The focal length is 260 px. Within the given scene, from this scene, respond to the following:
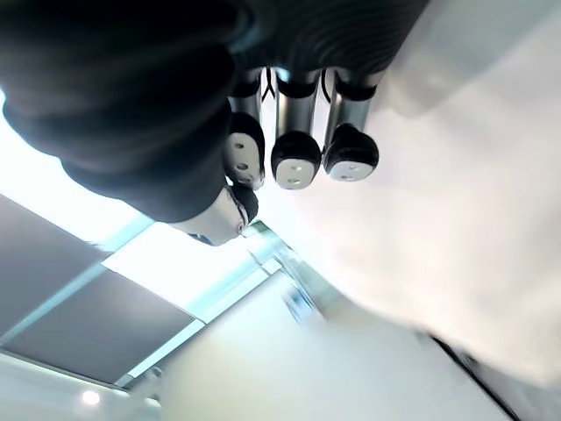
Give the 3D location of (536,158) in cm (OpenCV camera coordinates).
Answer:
(19.1, -4.5, 18.9)

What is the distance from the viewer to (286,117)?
11.7cm

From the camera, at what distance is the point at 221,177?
84mm

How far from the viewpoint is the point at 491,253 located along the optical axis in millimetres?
249

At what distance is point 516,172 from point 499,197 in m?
0.03

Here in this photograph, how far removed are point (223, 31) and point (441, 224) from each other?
267 mm

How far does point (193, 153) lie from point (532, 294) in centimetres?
34.6

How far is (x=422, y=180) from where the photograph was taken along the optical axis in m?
0.24

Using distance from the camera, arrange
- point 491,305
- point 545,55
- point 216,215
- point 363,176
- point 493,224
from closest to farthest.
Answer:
1. point 216,215
2. point 363,176
3. point 545,55
4. point 493,224
5. point 491,305

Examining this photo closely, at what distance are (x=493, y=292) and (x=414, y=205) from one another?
129mm

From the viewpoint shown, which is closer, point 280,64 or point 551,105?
point 280,64

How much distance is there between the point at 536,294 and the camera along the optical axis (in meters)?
0.26

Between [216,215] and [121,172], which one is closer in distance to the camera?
[121,172]

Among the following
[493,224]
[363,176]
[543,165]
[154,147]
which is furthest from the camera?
[493,224]

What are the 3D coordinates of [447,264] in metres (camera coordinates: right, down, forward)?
(0.181, 0.045, 0.275)

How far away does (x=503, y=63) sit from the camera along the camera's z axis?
161 millimetres

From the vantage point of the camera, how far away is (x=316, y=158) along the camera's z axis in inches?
4.47

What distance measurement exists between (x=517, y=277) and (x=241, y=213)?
29.1 centimetres

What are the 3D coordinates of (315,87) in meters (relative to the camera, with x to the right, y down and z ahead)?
(0.017, -0.056, 0.110)

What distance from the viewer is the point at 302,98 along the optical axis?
111 mm

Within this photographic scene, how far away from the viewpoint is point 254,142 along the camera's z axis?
0.11 metres

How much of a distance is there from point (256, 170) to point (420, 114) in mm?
161

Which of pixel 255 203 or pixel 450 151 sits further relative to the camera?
pixel 450 151
